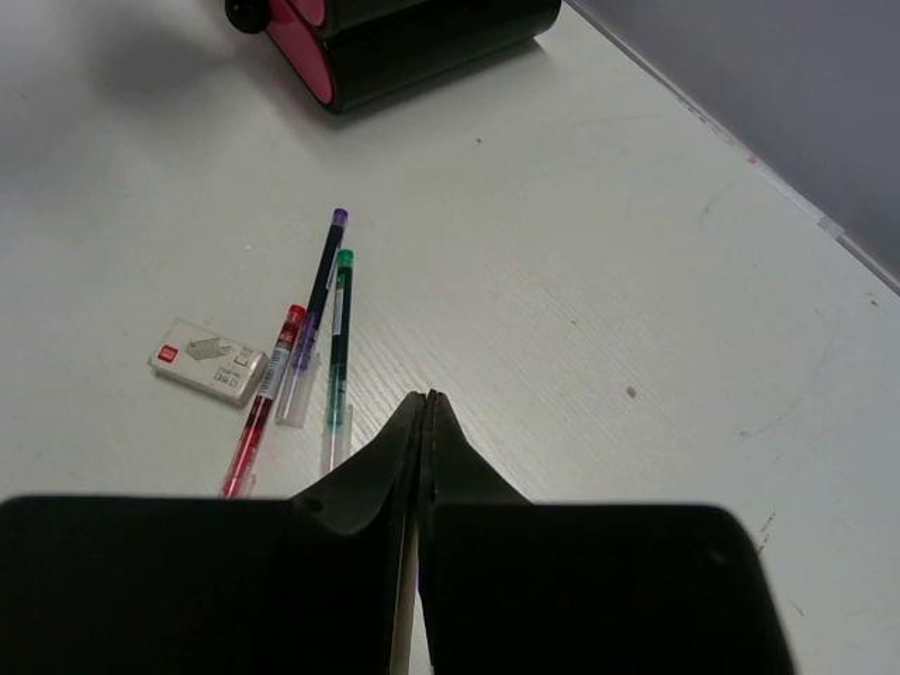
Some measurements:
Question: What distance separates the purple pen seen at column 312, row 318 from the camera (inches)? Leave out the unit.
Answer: 12.7

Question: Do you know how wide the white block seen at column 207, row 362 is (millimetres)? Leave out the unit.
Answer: 31

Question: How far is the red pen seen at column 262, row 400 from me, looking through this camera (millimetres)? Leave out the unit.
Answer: 297

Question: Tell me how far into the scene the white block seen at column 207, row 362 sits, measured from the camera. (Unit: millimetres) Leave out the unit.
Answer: 294

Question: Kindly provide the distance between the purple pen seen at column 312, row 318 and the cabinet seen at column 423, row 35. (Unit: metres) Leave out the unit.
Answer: 0.205

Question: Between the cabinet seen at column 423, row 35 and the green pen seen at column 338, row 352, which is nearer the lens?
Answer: green pen

